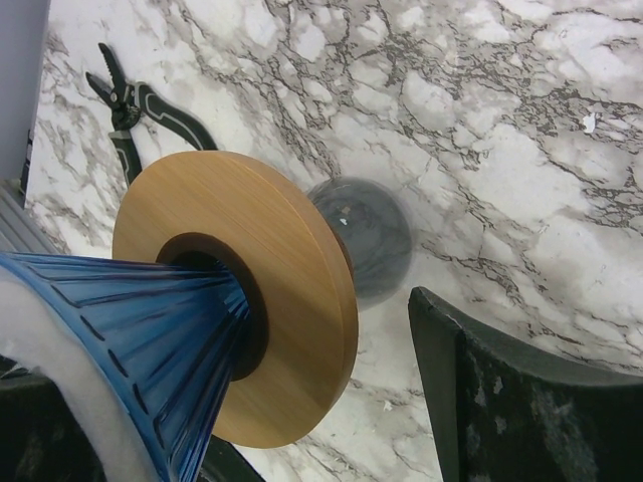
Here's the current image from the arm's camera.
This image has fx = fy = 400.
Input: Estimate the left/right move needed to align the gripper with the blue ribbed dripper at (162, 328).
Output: left by 1.5 in
